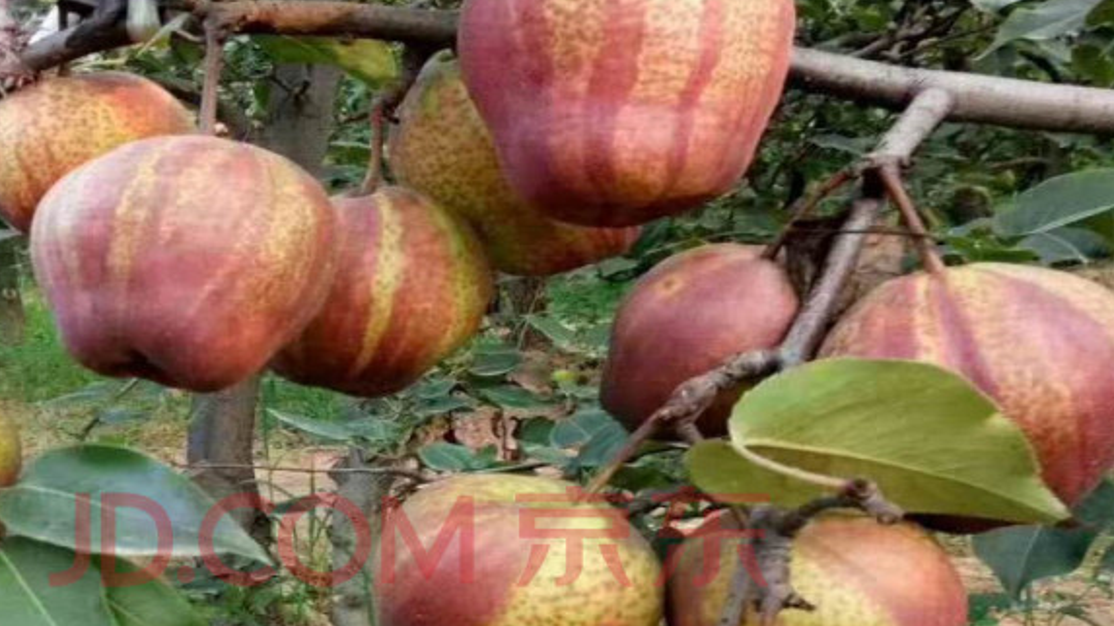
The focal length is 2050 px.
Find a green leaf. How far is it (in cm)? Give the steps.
Location: (877, 444)
Edges: (695, 448), (1033, 459)
Apparent span = √((1033 − 695)² + (459 − 448)²) = 338 px
Real span ≈ 7.6 cm
Distance = focal length × real span / apparent span = 2050 × 7.6 / 338 = 46.1 cm
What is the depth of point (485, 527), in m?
0.54
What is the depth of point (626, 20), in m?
0.51
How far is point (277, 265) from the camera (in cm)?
52.1
